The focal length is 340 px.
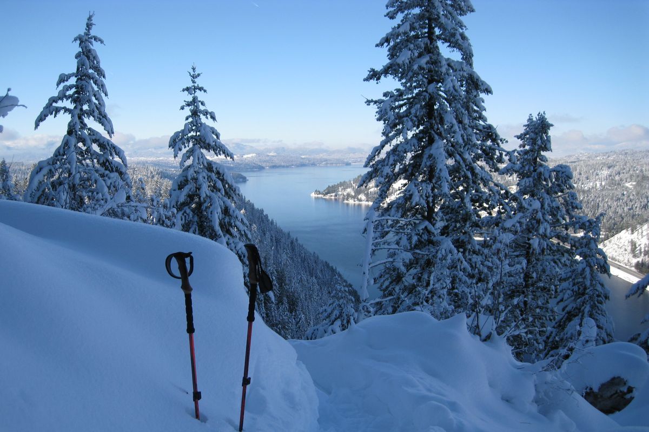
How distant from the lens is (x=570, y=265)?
567 inches

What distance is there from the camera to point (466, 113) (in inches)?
326

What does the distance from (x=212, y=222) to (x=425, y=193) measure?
6.92 metres

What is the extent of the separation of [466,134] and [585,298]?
10088mm

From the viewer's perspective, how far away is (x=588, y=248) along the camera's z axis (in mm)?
13383

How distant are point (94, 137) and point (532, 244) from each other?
15239 mm

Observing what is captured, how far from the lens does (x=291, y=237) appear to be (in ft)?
219

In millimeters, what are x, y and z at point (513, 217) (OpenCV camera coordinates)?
(5822, 58, 10477)

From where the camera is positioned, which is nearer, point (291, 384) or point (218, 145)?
point (291, 384)

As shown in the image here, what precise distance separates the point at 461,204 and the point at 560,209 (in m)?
6.60

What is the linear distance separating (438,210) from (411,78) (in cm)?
343

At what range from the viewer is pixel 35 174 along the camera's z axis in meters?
11.0

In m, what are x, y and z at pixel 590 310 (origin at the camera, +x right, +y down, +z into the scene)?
(10.52, 3.73, 13.43)

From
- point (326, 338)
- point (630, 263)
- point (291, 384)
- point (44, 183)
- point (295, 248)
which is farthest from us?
point (630, 263)

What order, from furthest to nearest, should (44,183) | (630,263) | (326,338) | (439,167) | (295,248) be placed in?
(630,263), (295,248), (44,183), (439,167), (326,338)

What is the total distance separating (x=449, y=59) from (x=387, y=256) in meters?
4.98

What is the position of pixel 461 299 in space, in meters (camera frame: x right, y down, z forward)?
(3.47, 2.12, 8.64)

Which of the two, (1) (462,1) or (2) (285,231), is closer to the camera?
(1) (462,1)

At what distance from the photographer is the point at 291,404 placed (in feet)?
12.1

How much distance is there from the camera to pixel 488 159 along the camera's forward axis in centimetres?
927

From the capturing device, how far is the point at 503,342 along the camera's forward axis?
18.1 ft

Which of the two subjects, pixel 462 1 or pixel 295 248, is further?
pixel 295 248

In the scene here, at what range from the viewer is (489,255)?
9141 mm
